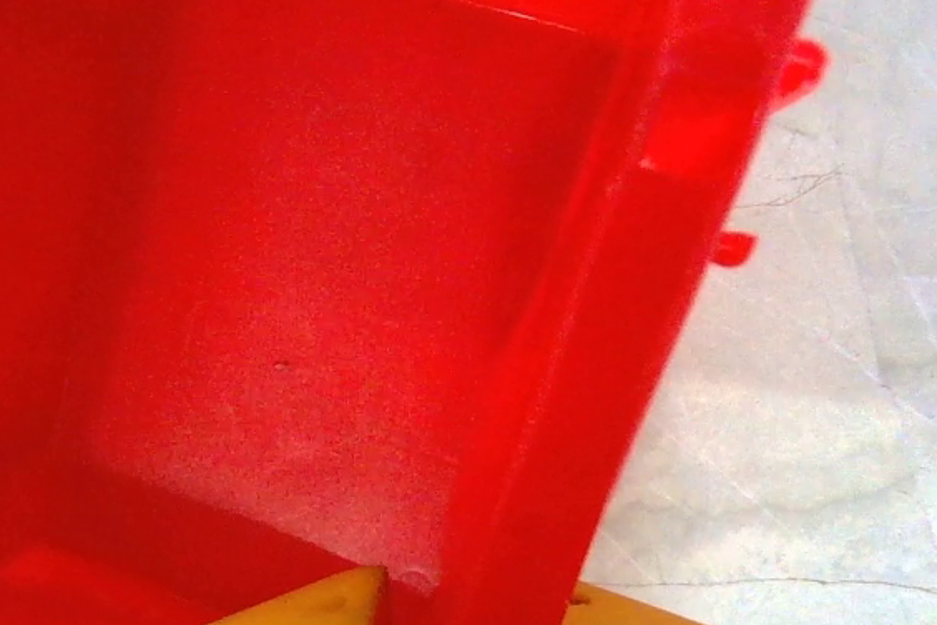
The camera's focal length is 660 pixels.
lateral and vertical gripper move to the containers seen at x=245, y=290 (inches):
1.6 to the left / 1.0 up
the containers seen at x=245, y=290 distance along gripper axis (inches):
2.4
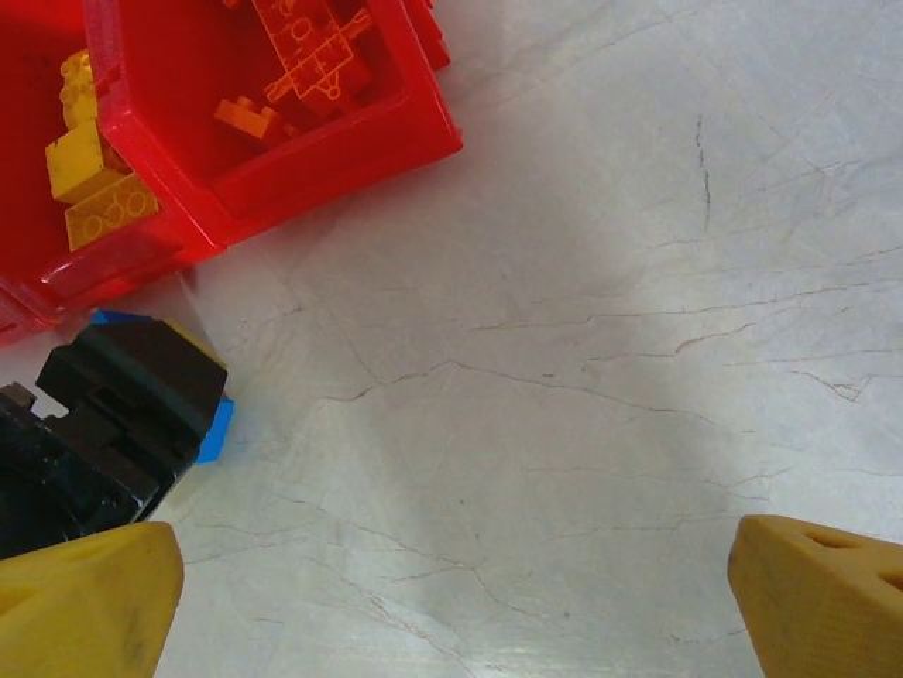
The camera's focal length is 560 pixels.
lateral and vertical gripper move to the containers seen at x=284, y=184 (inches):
2.7 to the left / 1.2 up
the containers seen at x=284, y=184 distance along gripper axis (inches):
6.4
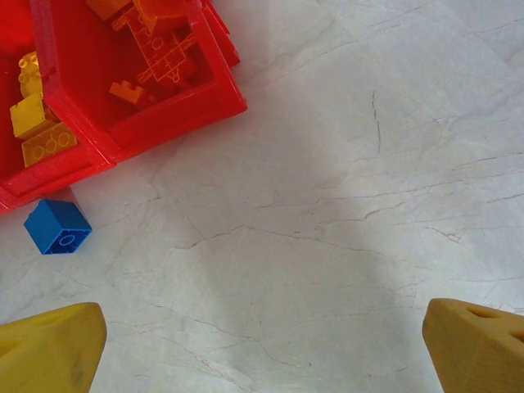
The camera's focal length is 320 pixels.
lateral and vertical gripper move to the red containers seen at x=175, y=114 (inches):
2.4 to the left / 1.0 up
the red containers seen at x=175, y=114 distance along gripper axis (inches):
6.5
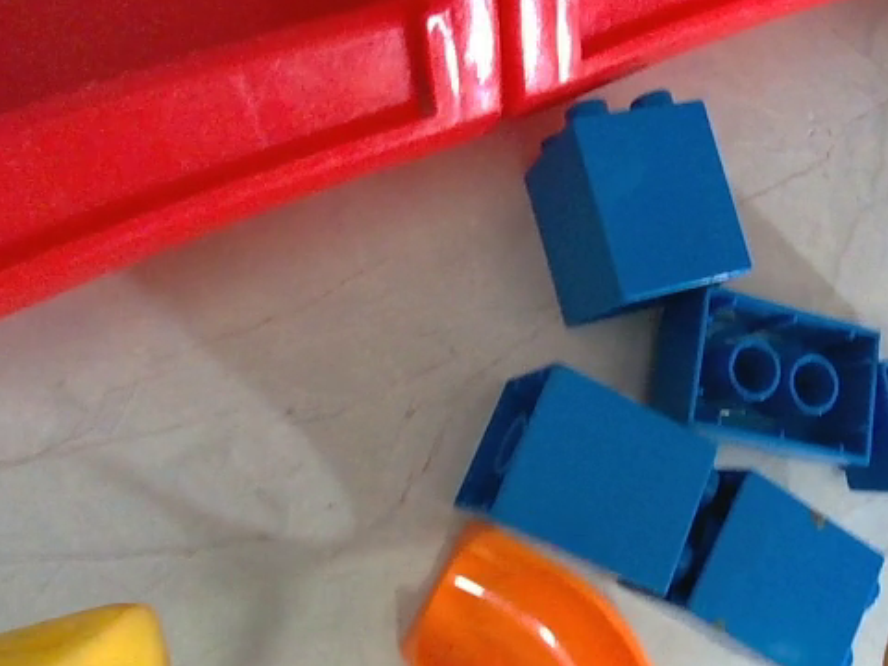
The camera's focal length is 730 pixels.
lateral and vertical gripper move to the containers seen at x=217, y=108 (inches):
1.9 to the left / 2.3 up
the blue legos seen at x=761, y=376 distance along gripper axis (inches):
3.1
